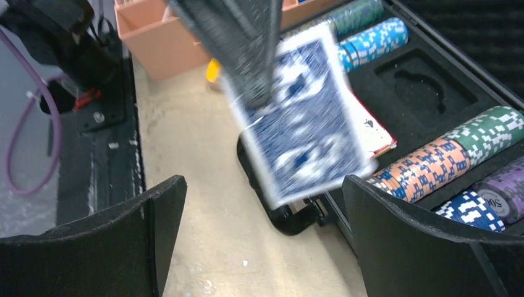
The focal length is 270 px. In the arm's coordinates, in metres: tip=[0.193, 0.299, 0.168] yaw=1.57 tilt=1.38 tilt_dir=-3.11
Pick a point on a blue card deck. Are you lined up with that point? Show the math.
Blue card deck: at (301, 137)
Where the gripper would land if lowered vertically: (267, 187)
Error right in the picture ≈ 0.022 m
Error up in the picture ≈ 0.024 m
Picture right, in the arm's axes = (cos(yaw), sin(yaw)) = (cos(1.57), sin(1.57)) = (0.001, 1.000)
Picture up, in the arm's axes = (-sin(yaw), cos(yaw)) = (-1.000, 0.001)
Move = error right * picture right + error up * picture up = 0.022 * (0.001, 1.000) + 0.024 * (-1.000, 0.001) = (-0.024, 0.022) m
Target = tip + move = (0.193, 0.299) + (-0.024, 0.022) = (0.169, 0.321) m
Length of the move = sqrt((-0.024)^2 + 0.022^2) = 0.033 m
Lined up (within 0.02 m)? 0.033 >= 0.02, so no
